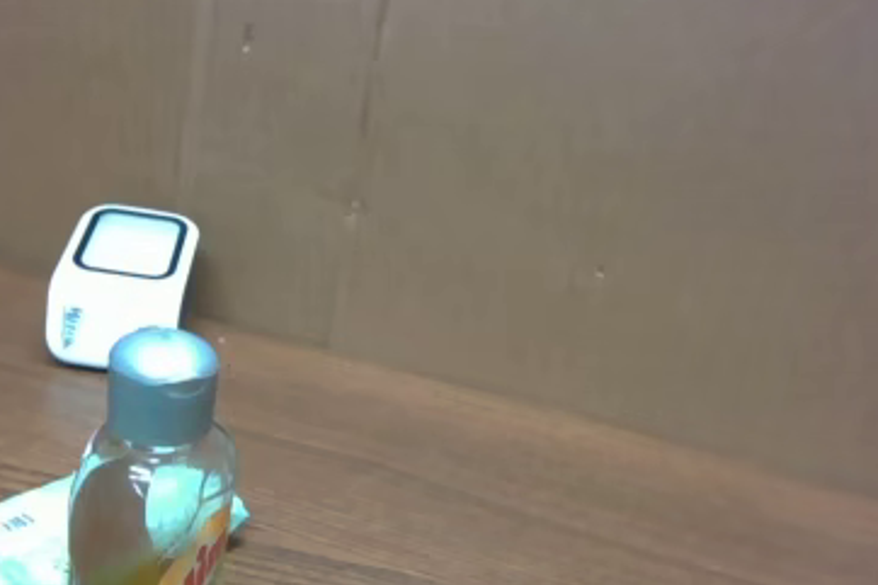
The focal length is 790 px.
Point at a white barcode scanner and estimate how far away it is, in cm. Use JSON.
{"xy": [122, 273], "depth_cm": 54.8}
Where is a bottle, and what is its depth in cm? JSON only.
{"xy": [154, 476], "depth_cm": 22.4}
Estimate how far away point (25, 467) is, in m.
0.437
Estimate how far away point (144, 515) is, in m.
0.224
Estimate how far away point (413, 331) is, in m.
0.637
